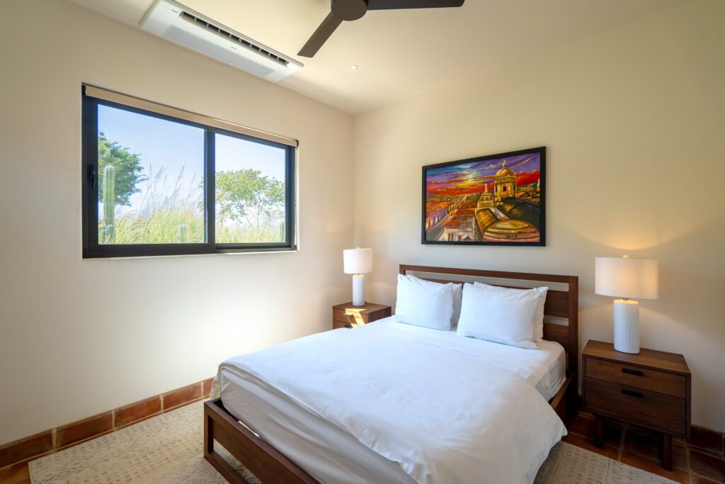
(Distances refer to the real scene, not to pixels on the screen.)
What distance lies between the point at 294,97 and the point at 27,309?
2.75 m

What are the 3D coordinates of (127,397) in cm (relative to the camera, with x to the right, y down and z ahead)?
(-171, 113, 235)

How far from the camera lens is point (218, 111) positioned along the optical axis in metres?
2.83

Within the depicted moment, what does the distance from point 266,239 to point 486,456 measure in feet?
8.83

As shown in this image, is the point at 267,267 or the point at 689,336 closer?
the point at 689,336

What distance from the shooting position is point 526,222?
2.78 m

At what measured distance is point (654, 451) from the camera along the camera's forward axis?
2002mm

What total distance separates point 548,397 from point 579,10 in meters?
2.56

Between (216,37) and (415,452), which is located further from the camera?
(216,37)

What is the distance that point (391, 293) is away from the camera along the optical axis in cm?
378

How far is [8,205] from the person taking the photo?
192 cm

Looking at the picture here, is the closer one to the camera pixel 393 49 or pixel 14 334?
pixel 14 334

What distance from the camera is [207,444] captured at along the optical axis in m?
1.94

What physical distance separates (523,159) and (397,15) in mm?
1528

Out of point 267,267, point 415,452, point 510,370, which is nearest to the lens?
point 415,452

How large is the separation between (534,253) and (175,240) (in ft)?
9.86

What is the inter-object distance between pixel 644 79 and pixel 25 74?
405 cm

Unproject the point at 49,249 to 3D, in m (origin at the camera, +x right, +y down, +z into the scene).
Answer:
(-1.99, 0.04, 2.05)

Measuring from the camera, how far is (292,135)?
3406 millimetres

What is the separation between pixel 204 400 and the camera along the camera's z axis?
273 cm

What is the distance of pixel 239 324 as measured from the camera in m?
2.97

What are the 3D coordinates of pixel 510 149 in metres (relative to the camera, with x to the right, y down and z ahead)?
(1.32, -0.82, 2.88)

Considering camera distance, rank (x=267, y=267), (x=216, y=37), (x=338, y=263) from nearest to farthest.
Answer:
(x=216, y=37) → (x=267, y=267) → (x=338, y=263)
